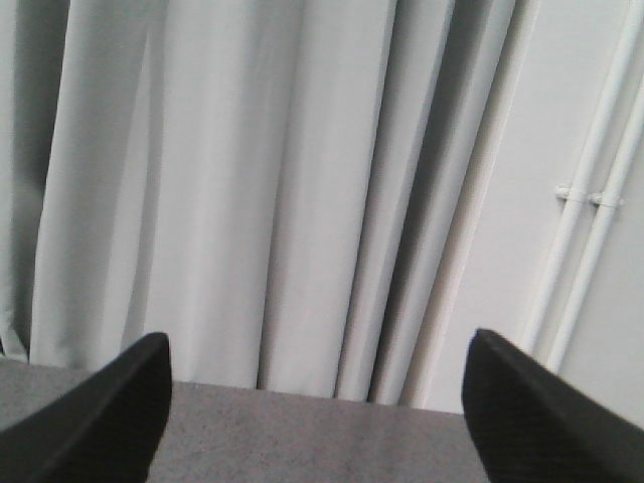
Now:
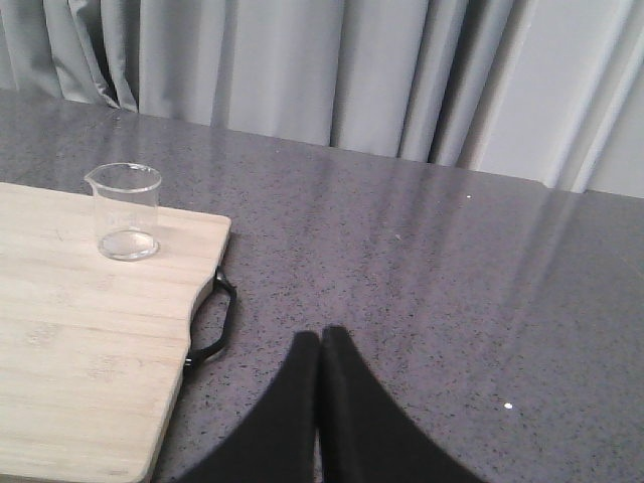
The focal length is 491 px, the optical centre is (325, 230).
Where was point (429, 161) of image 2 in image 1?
[369, 398]
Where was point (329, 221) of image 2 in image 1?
out of view
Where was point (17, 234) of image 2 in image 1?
out of view
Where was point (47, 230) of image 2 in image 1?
out of view
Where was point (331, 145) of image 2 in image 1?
[258, 386]
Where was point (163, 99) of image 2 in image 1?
[59, 346]
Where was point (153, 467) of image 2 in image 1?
out of view
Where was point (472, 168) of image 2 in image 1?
[418, 403]
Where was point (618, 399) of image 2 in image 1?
out of view
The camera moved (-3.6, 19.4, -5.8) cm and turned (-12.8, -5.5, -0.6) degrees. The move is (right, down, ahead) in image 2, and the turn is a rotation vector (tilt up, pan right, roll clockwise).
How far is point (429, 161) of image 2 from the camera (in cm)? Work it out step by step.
In image 1: (369, 398)
Lens distortion: small
With the camera's turn undone = (369, 398) rotated by (12.8, 5.5, 0.6) degrees = (413, 284)
Parallax in y = 284 − 161 = 123 px
Pixels from centre = 284 − 230 = 54 px
Depth = (focal length × move down − pixels from centre × move ahead) ÷ parallax = (491 × 19.4 − 54 × (-5.8)) ÷ 123 = (9525.4 − (-313.2)) ÷ 123 = 9838.6 ÷ 123 = 80.0 cm
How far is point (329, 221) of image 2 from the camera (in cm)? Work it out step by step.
In image 1: out of view, so can't triangulate
Depth ≈ 54.4 cm
